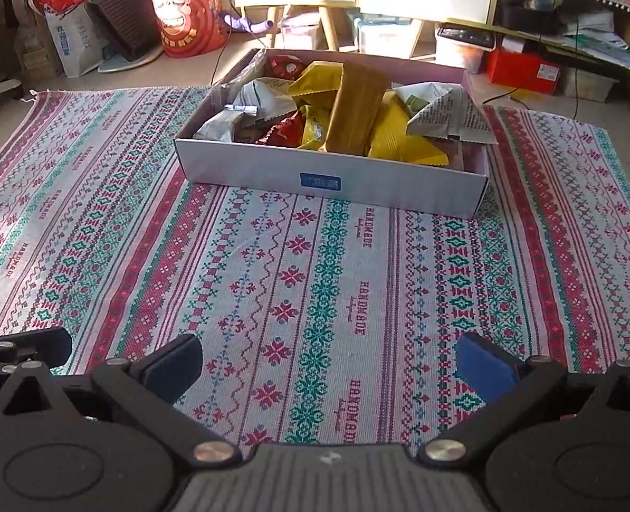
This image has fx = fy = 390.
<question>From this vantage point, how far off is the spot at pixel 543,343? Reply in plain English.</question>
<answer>Looking through the camera, the spot at pixel 543,343 is about 0.228 m away.</answer>
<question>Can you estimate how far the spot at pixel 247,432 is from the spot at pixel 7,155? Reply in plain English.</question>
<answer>The direct distance between the spot at pixel 7,155 and the spot at pixel 247,432 works out to 0.484 m.</answer>
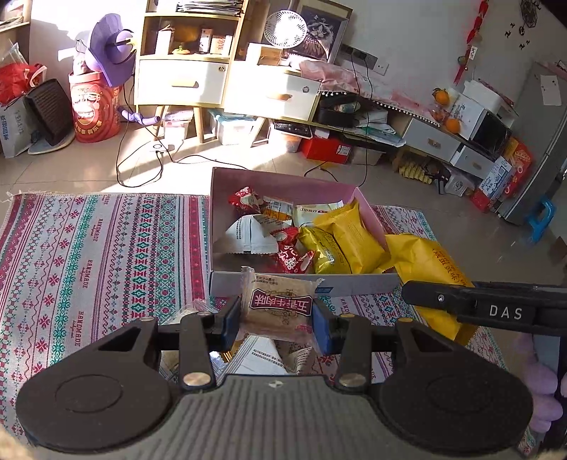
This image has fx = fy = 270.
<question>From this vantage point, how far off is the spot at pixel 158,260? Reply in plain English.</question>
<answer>Looking through the camera, the spot at pixel 158,260 is about 0.300 m away.</answer>
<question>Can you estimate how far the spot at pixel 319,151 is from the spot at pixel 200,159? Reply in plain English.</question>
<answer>The direct distance between the spot at pixel 200,159 and the spot at pixel 319,151 works out to 0.575 m.</answer>
